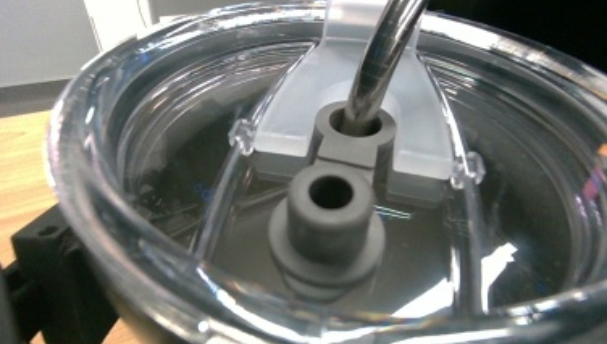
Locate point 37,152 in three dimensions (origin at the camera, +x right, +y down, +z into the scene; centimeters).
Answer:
(-26.3, -1.9, 34.5)

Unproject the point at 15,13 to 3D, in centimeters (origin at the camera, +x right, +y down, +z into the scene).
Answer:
(-108.2, -59.4, 131.6)

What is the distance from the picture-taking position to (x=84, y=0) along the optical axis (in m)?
1.398

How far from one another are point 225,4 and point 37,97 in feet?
3.188

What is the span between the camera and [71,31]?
4.718 feet

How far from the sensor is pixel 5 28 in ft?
4.357

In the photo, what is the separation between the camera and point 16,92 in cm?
146.5

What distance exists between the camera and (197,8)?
5.860ft

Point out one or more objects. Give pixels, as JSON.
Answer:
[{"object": "clear tumbler", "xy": [351, 192]}]

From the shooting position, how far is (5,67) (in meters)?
1.401

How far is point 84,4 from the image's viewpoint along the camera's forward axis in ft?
4.602

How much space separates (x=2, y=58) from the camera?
1381 millimetres
